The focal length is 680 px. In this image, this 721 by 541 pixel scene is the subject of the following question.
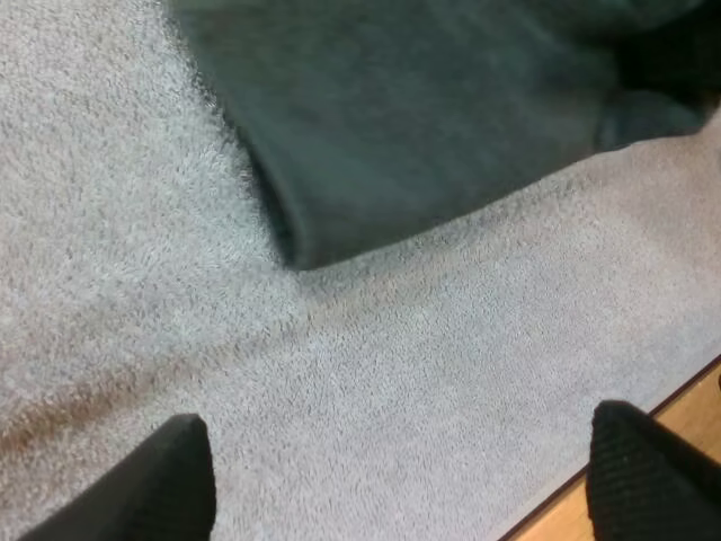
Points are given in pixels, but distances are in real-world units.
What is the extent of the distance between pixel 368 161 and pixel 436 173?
0.039m

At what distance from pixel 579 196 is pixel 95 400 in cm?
28.3

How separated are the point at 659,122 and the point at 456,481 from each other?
0.809 ft

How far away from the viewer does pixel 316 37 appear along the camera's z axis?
308 millimetres

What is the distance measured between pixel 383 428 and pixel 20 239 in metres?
0.166

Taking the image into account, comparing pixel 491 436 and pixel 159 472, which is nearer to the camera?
pixel 159 472

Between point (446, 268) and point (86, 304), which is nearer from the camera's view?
point (86, 304)

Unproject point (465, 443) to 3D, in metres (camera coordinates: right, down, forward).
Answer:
(0.044, 0.078, 0.335)

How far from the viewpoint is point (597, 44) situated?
0.393 m

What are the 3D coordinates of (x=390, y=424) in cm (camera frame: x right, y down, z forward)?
(0.7, 6.4, 31.2)

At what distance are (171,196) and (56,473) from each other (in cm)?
10.7

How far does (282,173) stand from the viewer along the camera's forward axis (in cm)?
29.4

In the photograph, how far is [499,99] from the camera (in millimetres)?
363

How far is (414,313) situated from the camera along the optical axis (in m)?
0.325

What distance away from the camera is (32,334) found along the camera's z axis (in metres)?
0.235

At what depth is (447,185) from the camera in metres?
0.343

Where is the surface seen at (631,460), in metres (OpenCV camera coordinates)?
(0.033, 0.023, 0.089)

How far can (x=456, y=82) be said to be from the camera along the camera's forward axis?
34.9 centimetres

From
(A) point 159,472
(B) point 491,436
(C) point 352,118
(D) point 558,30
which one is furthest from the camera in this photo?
(D) point 558,30

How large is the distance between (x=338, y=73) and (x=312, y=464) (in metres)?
0.173

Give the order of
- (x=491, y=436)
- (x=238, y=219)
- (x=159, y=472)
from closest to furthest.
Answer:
1. (x=159, y=472)
2. (x=238, y=219)
3. (x=491, y=436)

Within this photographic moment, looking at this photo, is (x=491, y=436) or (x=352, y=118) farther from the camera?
(x=491, y=436)

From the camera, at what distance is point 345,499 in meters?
0.296
